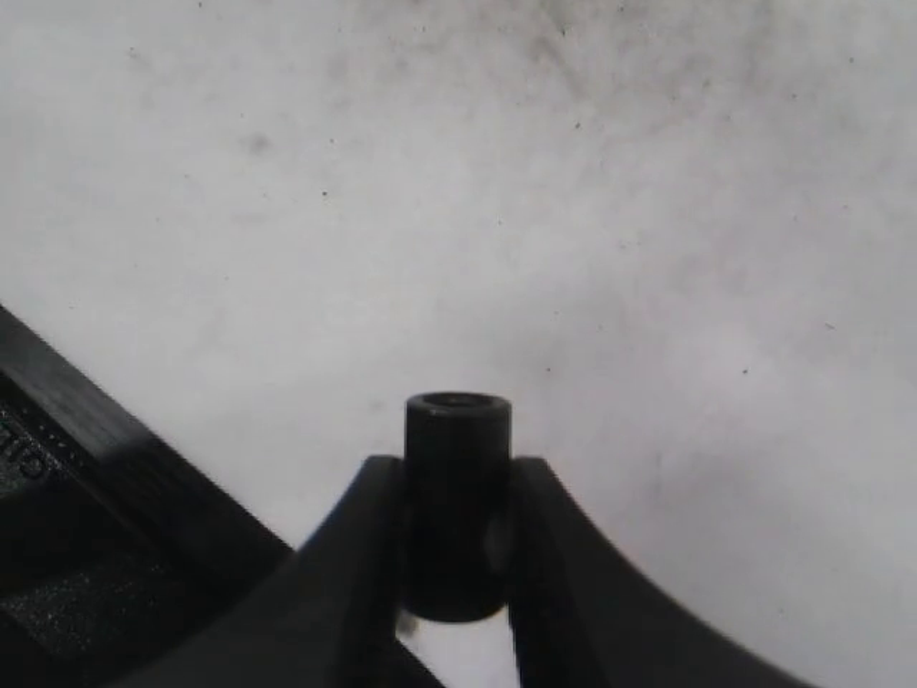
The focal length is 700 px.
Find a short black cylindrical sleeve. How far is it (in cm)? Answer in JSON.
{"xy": [459, 432], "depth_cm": 10.9}
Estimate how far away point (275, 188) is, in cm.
29.5
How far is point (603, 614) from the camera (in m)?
0.073
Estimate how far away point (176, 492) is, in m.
0.298
